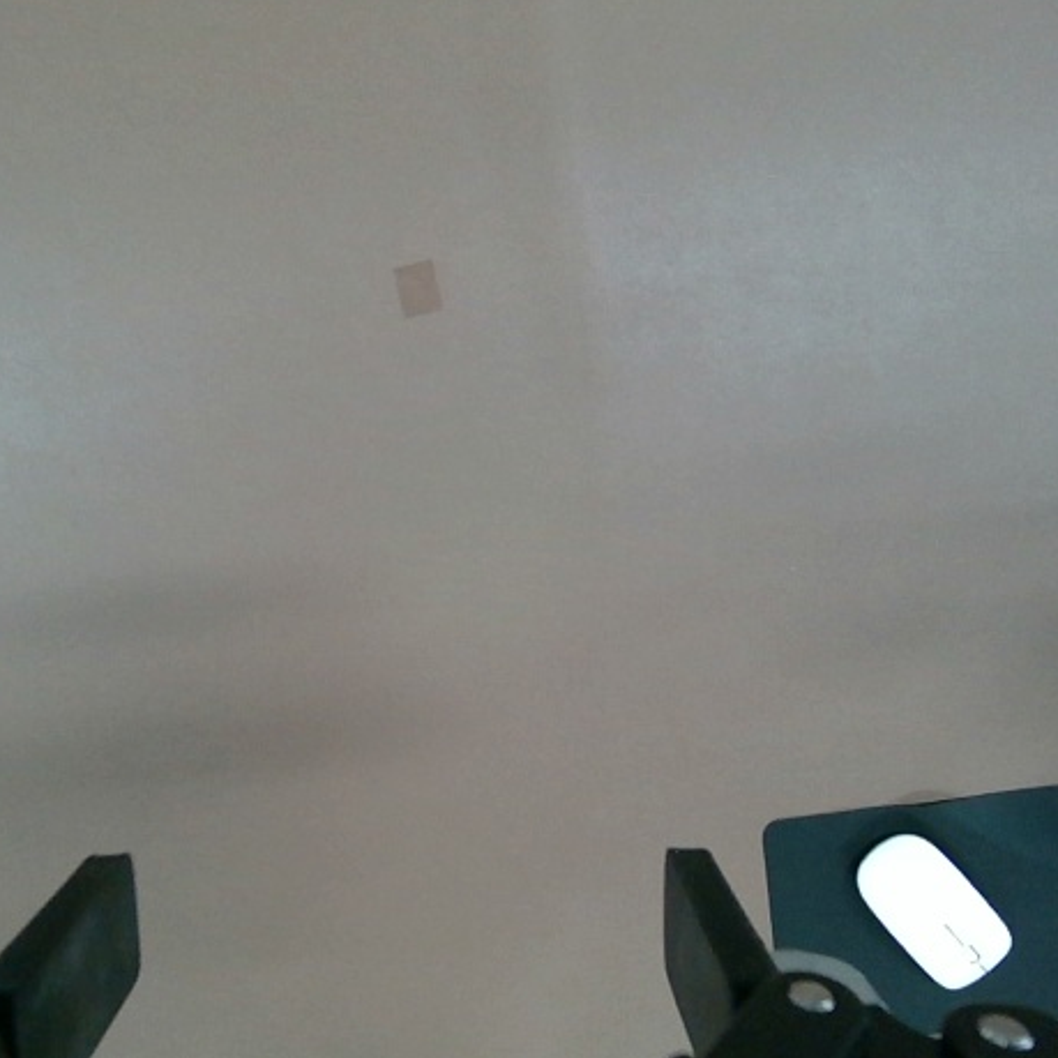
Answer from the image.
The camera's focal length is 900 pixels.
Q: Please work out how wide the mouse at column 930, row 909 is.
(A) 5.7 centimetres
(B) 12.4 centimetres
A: (A)
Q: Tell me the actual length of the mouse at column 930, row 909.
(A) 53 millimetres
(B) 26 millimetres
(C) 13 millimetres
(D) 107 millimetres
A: (D)
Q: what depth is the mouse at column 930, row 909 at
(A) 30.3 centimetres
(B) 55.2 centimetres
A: (B)
